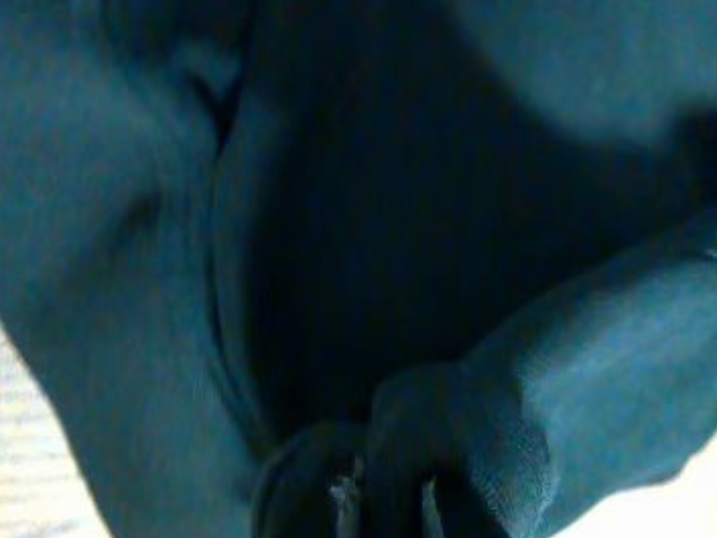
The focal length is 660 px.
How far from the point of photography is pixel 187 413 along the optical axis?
189 mm

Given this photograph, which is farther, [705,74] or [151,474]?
[151,474]

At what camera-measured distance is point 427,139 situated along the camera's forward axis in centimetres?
17.1

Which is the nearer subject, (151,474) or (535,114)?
(535,114)

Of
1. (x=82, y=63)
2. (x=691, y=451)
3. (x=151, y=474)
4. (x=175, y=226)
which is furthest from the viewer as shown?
(x=691, y=451)

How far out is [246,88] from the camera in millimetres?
162

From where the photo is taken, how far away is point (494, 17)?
160 millimetres

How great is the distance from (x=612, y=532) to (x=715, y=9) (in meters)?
0.18

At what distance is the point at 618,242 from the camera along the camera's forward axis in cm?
18.2

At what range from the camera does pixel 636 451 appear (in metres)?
0.21

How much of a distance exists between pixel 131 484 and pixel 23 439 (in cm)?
3.5

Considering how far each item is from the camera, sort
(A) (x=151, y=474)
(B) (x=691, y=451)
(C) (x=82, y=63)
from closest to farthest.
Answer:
(C) (x=82, y=63) < (A) (x=151, y=474) < (B) (x=691, y=451)

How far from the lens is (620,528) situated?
0.771 feet

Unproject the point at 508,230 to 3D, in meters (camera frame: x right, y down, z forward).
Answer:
(0.042, -0.011, 0.180)

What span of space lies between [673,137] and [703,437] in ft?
0.34

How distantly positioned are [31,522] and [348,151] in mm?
154

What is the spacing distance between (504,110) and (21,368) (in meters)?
0.15

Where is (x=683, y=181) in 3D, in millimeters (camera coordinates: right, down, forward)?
(91, -24, 178)

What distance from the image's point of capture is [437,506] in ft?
0.24

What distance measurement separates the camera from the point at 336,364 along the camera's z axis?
0.613 feet

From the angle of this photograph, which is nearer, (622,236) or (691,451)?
(622,236)

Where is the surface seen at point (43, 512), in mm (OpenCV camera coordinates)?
(-98, 76, 211)

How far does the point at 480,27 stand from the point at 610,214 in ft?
0.21
